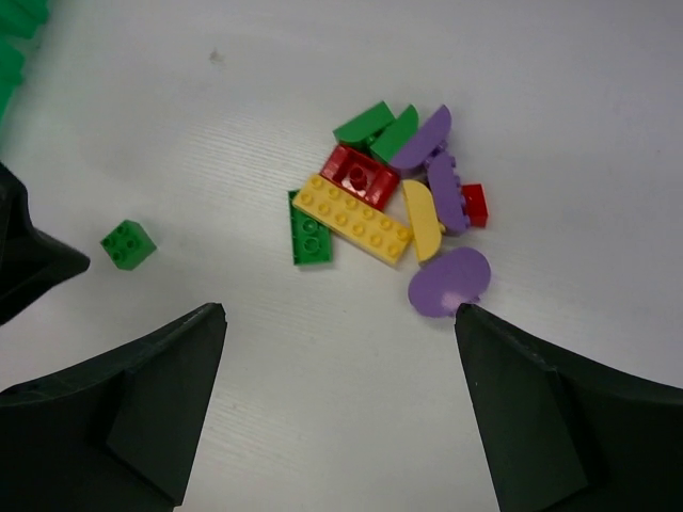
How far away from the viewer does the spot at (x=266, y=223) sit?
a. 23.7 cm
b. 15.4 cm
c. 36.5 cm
c
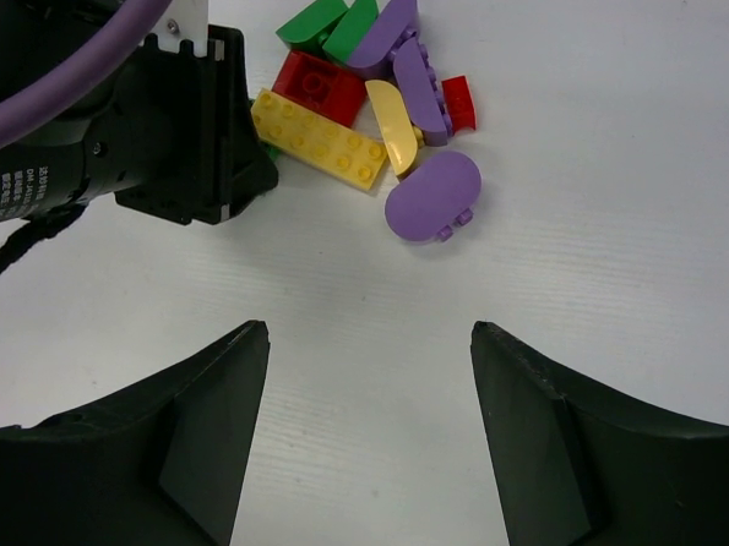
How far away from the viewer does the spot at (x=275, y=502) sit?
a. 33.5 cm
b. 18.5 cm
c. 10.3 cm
a
